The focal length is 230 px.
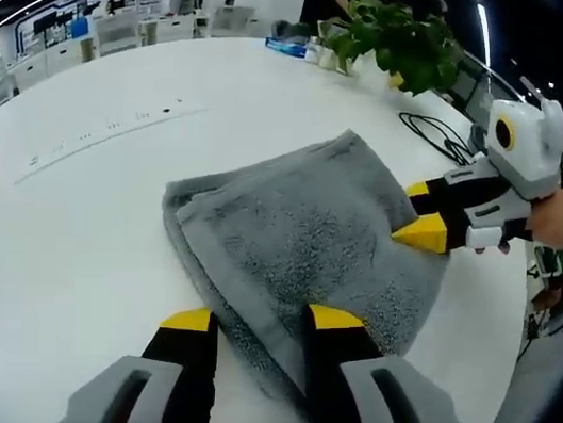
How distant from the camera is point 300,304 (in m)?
0.11

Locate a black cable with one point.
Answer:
(436, 136)

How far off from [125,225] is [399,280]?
0.20 m

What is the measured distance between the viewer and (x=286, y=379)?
0.299 ft

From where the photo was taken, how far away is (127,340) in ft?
0.32

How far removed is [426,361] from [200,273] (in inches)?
7.24

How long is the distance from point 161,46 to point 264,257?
78.7 centimetres

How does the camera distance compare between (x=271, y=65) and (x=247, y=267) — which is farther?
(x=271, y=65)

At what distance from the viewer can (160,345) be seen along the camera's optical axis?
65 mm

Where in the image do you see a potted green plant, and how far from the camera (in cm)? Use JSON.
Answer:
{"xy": [396, 42], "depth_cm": 35.4}

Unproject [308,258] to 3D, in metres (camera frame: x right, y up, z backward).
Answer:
(0.015, -0.027, -0.128)

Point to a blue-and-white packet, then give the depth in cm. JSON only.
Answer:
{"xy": [286, 47], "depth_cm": 59.0}

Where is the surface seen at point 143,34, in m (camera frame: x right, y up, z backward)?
(-1.364, 1.770, -1.404)

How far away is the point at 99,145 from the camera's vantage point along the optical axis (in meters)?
0.19

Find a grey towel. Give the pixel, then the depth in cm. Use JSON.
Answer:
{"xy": [299, 240], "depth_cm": 13.2}

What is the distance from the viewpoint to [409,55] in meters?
0.36

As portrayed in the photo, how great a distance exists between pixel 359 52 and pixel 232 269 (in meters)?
0.55

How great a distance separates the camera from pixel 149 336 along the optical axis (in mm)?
103

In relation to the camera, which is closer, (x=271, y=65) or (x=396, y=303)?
(x=396, y=303)

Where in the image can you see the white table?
[75, 234]

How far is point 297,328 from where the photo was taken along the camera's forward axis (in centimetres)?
10.4

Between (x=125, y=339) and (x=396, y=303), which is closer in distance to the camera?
(x=125, y=339)
